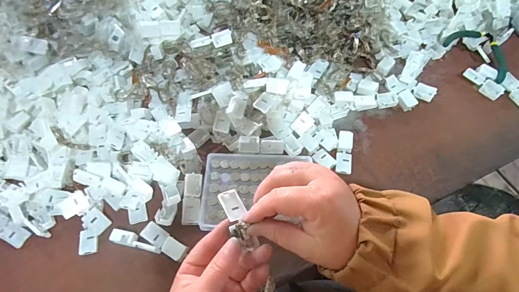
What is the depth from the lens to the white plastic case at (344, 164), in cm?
39.3
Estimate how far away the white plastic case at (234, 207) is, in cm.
28.2
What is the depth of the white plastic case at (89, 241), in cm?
35.3
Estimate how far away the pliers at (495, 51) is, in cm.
45.5
